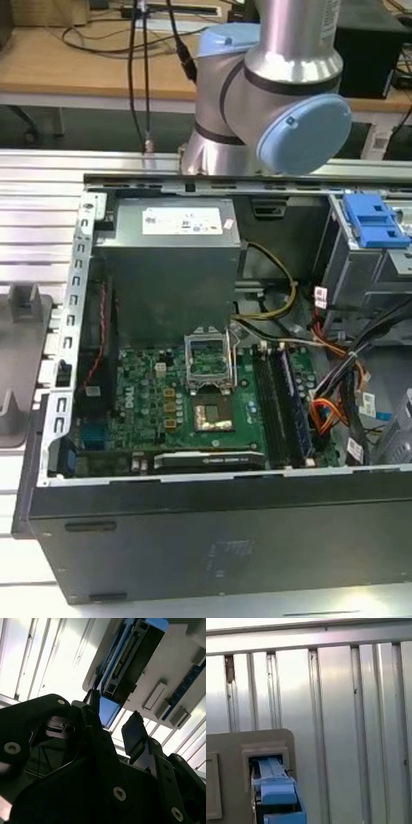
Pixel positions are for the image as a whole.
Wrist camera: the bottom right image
What's the distance from my viewpoint to the surface at (259, 764)?
1) 257 millimetres
2) 44 millimetres
3) 79 millimetres
4) 143 millimetres
1
What's the distance from my viewpoint to the surface at (208, 658)?
1) 1401 millimetres
2) 309 millimetres
3) 847 millimetres
4) 512 millimetres
2
What's the distance from my viewpoint to the rail at (261, 626)?
1) 316 millimetres
2) 207 millimetres
1
What's the distance from my viewpoint to the surface at (234, 709)?
1) 319 millimetres
2) 157 millimetres
1
What's the distance from my viewpoint to the surface at (298, 636)?
1) 190 millimetres
2) 323 millimetres
2
